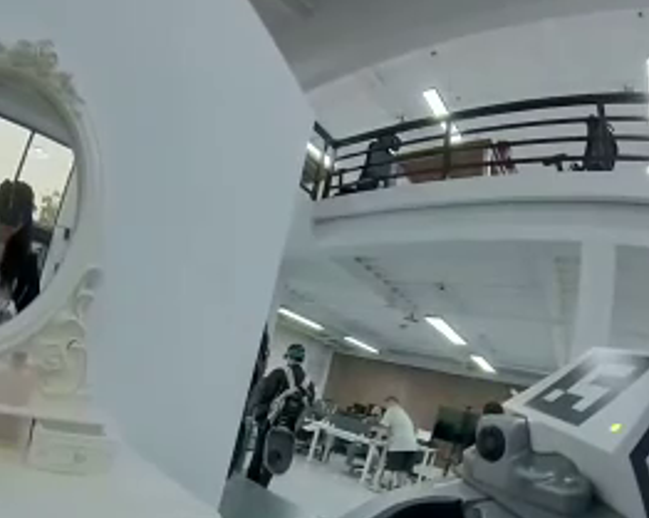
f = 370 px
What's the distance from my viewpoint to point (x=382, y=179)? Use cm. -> 367.0 centimetres
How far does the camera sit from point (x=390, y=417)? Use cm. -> 544.8 centimetres
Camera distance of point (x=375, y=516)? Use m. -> 0.145 metres
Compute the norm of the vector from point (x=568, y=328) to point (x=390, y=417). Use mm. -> 2778 millimetres
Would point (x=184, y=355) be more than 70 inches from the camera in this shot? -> no
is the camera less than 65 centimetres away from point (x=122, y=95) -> no
